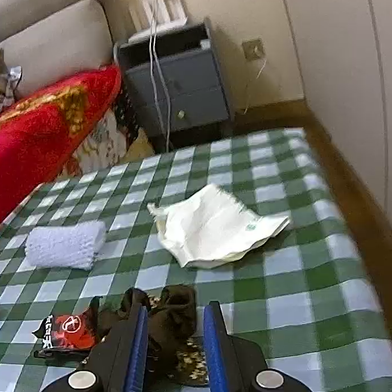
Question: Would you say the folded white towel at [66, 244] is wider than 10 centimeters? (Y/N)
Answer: N

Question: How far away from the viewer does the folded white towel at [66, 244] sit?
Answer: roughly 37.2 centimeters

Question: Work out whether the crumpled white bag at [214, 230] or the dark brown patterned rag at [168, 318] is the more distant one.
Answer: the crumpled white bag

